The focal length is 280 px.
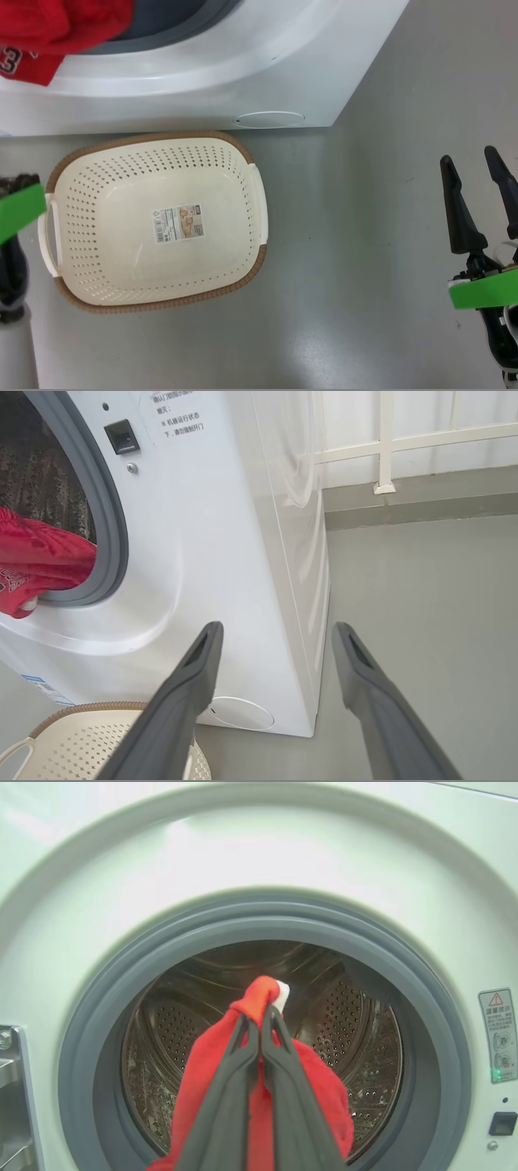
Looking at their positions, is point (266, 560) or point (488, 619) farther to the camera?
point (488, 619)

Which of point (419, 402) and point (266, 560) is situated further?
point (419, 402)

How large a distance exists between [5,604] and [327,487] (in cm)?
101.2

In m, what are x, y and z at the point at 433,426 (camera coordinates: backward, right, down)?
(-0.864, 0.566, -0.515)

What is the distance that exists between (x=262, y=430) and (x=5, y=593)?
1.186ft

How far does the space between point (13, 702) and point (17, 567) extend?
0.57m

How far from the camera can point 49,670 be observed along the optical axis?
490 millimetres

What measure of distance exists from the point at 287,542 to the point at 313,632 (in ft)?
0.65

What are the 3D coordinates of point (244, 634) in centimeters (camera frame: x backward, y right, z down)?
(-29.2, -1.5, 5.2)

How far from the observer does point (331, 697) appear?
18.79 inches

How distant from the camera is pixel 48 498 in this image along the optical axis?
0.51m

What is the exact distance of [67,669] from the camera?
0.46 metres

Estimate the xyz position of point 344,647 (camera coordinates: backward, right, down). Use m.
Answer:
(-0.089, 0.027, 0.020)

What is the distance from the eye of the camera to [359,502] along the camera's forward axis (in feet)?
3.03

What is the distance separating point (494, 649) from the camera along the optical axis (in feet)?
1.53

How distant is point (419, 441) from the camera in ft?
2.77

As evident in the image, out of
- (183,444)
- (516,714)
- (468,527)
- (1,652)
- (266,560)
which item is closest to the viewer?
(183,444)

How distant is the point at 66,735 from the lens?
1.454ft

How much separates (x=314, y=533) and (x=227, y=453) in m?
0.31

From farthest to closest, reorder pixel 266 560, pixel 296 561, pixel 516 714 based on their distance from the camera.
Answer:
pixel 516 714 → pixel 296 561 → pixel 266 560

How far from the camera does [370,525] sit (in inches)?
36.25

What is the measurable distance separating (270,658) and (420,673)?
1.055ft

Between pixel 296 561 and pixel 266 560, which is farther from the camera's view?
pixel 296 561
